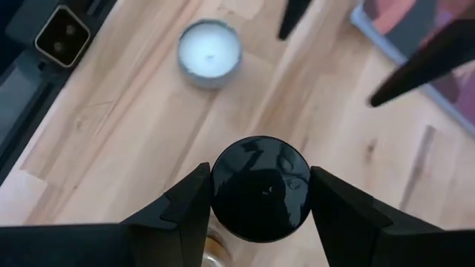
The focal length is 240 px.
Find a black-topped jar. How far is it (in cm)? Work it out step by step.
Position in the image: (261, 169)
Edge pixels: (260, 136), (260, 242)
Size in pixels = 242 − 136 = 106 px
Actual size ≈ 4.3 cm
Distance from the camera = focal length × actual size / size in pixels = 240 × 4.3 / 106 = 9.7 cm
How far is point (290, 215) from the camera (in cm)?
9.6
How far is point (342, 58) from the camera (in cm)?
26.6
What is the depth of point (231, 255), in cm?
23.1
